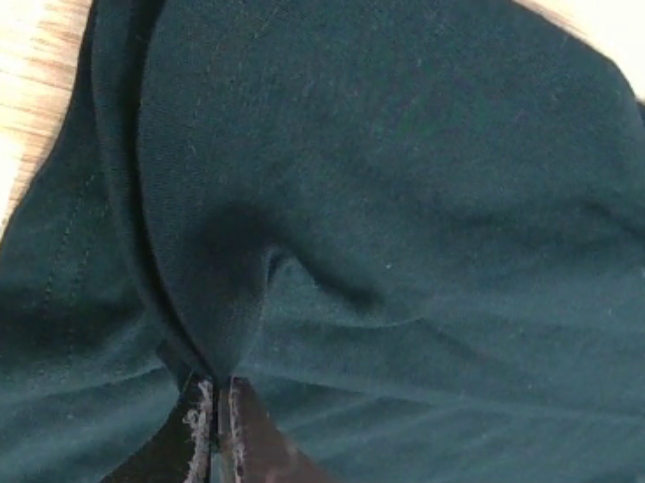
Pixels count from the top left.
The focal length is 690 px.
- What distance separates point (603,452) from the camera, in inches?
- Somewhere near 13.9in.
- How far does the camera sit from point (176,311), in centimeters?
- Estimated at 17.5cm.
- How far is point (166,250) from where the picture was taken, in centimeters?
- Point (166,250) sits about 16.8cm away.
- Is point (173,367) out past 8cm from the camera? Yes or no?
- yes
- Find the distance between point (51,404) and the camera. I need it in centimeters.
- 18.4cm or so.
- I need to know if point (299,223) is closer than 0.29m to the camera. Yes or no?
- yes
